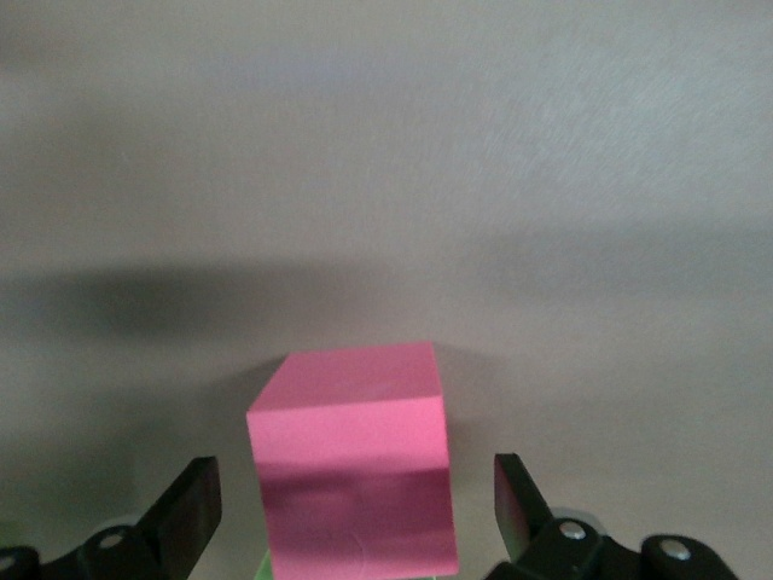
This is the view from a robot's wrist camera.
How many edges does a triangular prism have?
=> A triangular prism has nine edges.
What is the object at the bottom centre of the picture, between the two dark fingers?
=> A pink block.
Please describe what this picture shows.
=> The picture shows a pink block with a bit of green visible beneath it, positioned between two black gripper fingers in front of a plain grey surface.
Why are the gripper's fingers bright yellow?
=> The gripper's fingers are not yellow; they are black.
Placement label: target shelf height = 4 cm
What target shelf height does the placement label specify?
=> The label specifies a target shelf height of 4 cm.
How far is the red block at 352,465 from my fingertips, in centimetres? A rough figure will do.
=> about 3 centimetres
